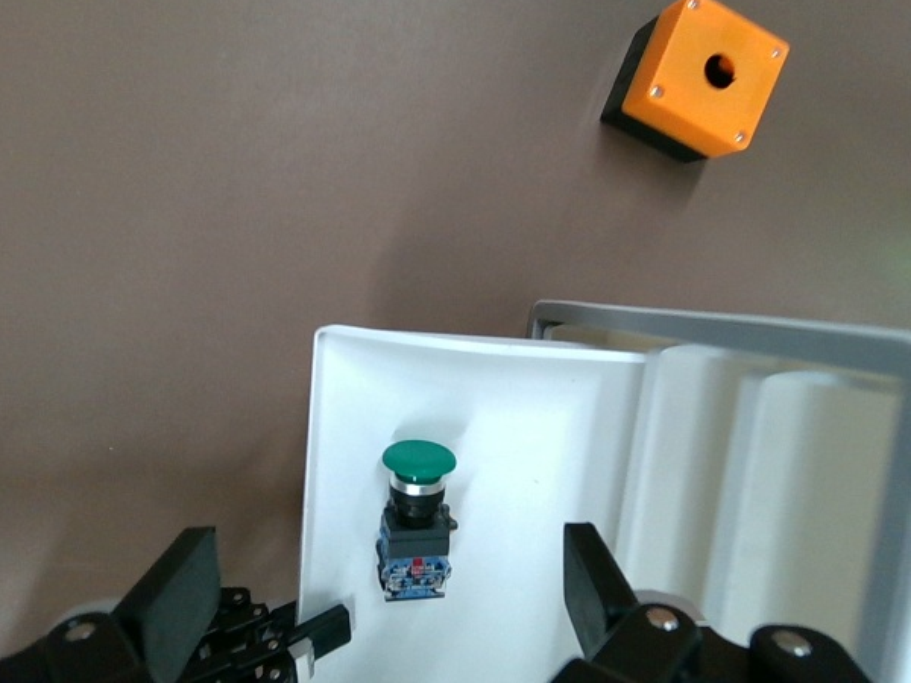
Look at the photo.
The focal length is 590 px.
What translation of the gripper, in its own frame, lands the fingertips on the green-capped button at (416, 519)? Right: 6 mm / down: 42 mm / forward: 98 mm.
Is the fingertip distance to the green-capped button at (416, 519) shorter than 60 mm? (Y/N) N.
